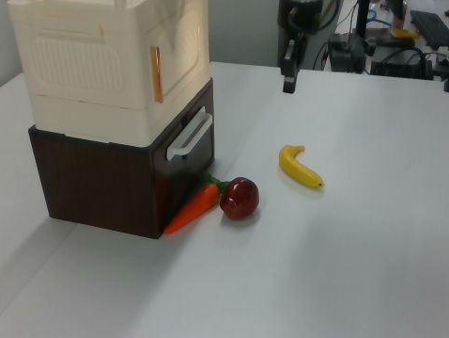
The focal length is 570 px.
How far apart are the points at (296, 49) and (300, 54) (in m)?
0.026
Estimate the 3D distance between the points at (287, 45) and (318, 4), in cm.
8.4
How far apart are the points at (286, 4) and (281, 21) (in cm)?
3.1
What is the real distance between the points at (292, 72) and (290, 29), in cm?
7.5
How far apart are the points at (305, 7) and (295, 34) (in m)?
0.047
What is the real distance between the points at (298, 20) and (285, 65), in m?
0.079
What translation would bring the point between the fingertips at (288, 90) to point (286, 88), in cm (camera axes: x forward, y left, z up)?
-1.7, 0.8, 0.2
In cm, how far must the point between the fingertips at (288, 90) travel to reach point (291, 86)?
2.4
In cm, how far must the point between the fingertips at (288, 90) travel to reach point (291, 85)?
2.5
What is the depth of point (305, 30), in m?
0.988
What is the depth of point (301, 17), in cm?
97.3
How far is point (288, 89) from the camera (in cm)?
108.5
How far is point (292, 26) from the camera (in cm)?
98.7
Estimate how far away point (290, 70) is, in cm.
102.5
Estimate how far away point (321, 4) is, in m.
0.983
